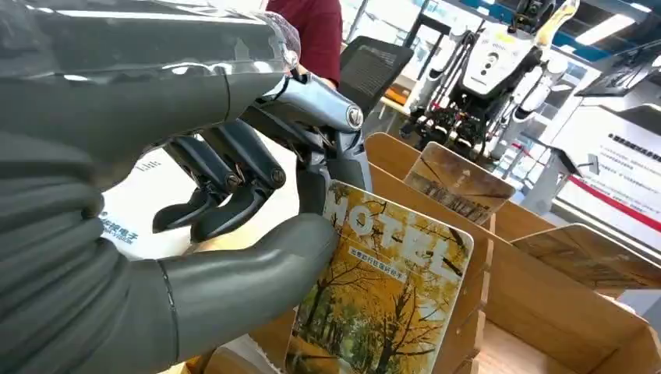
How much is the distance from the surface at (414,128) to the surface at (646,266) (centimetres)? roughly 166.8 cm
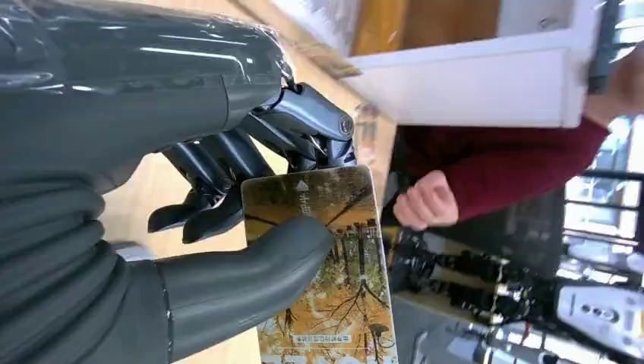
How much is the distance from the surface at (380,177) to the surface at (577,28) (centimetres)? roughly 30.6 cm
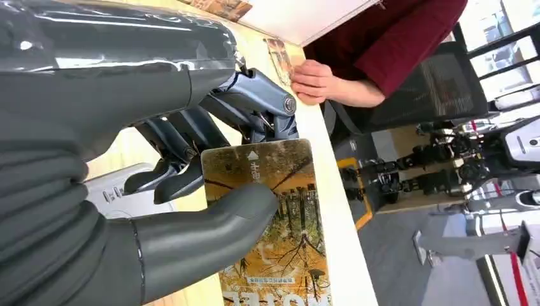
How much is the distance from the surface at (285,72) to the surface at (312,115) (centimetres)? roughly 9.0 cm
